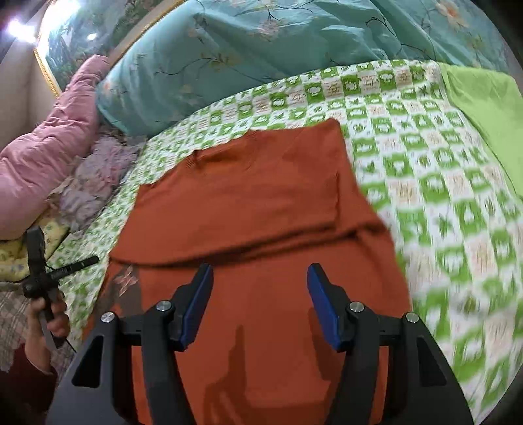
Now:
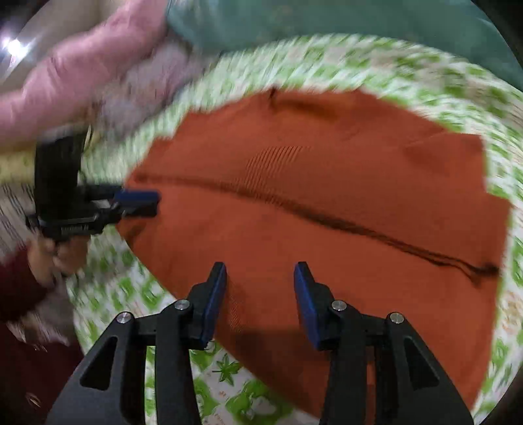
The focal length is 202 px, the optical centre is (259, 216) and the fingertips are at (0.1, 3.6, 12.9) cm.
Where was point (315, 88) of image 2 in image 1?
[222, 141]
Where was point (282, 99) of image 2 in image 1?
[203, 157]
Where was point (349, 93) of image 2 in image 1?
[243, 137]
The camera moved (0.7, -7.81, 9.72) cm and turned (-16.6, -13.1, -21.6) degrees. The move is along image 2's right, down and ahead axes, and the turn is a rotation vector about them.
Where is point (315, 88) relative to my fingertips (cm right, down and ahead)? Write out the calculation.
In image 1: (222, 141)
Lens distortion: too large to triangulate
Estimated depth: about 24.2 cm
Right of the camera: about 8.0 cm
Down from the camera: about -18.5 cm
Offset = (right, down, depth) - fingertips = (8.0, -18.5, 24.2) - (0.1, 3.6, 12.9) = (7.9, -22.1, 11.3) cm
Would the fingertips close on that exact spot? no
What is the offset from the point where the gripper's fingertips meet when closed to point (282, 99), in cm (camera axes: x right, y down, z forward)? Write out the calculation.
In image 1: (203, 157)
Lens distortion: too large to triangulate
Estimated depth: about 26.1 cm
Right of the camera: about 3.4 cm
Down from the camera: about -17.2 cm
Offset = (right, down, depth) - fingertips = (3.4, -17.2, 26.1) - (0.1, 3.6, 12.9) = (3.3, -20.8, 13.2) cm
Would the fingertips close on that exact spot? no
